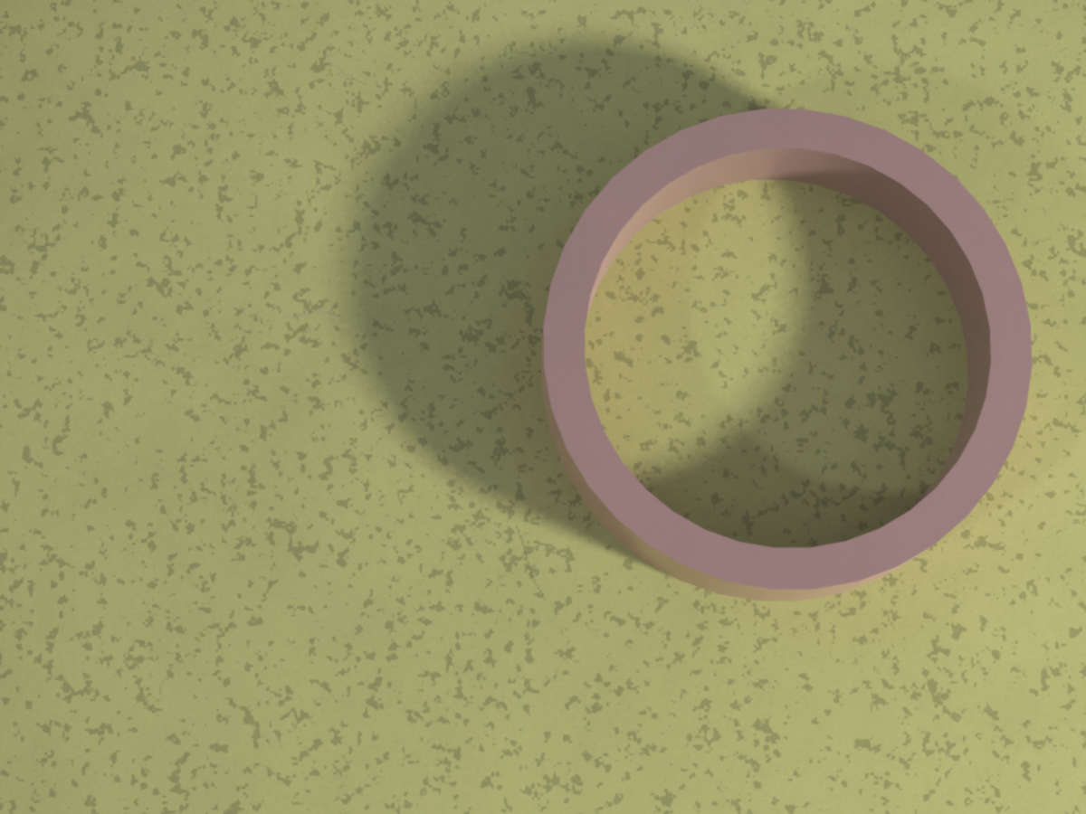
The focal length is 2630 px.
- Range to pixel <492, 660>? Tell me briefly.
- 0.504 metres, roughly.
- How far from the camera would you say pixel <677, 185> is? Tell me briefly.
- Its depth is about 0.503 metres.
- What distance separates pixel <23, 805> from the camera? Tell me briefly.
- About 0.498 metres.
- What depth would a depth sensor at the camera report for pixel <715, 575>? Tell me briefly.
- I'd say 0.484 metres.
